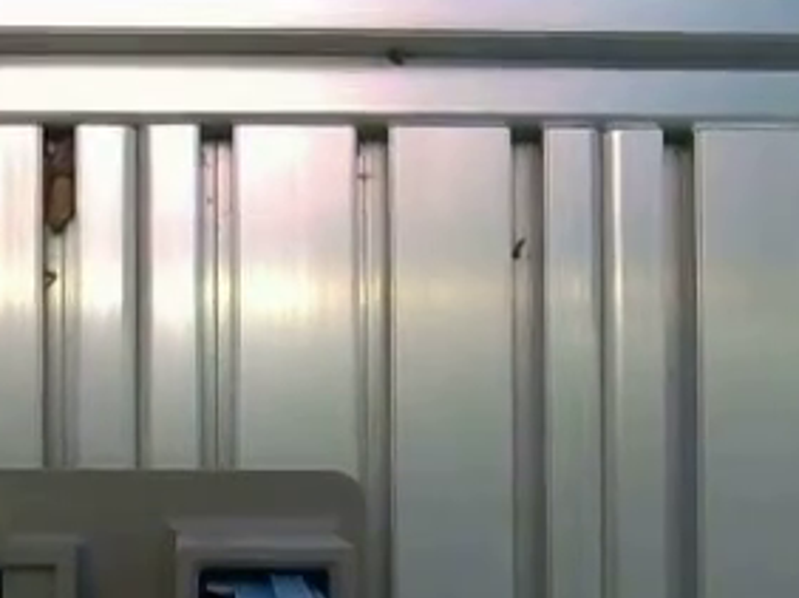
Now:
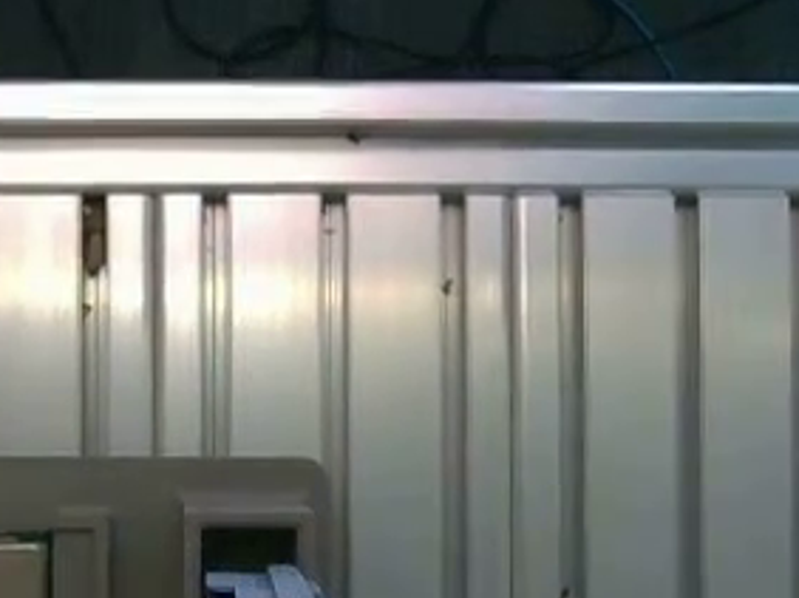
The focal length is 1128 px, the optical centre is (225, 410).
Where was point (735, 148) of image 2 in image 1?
out of view
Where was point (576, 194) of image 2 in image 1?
[686, 128]
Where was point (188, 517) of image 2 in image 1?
[182, 552]
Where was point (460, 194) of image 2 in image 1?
[536, 127]
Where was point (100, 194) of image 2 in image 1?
[67, 125]
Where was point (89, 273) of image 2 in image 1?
[52, 230]
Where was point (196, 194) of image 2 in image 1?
[193, 125]
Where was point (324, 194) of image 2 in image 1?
[359, 127]
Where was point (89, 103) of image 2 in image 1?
[52, 8]
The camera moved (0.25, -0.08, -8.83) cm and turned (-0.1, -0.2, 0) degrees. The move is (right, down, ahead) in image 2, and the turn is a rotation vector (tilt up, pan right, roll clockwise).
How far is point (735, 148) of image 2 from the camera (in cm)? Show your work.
In image 1: out of view, so can't triangulate
Estimated depth ≈ 37.9 cm
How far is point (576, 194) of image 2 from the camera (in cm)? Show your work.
In image 1: (686, 128)
Lens distortion: small
Without the rotation = (686, 128) rotated by (0.1, 0.2, 0) degrees = (691, 126)
Shift in x = 691 − 576 = 115 px
Pixels from centre = 691 − 225 = 466 px
Depth = (focal length × move right − pixels from centre × move ahead) / shift = (1128 × 0.25 − 466 × (-8.83)) / 115 = (282 − (-4114.78)) / 115 = 4396.78 / 115 = 38.2 cm
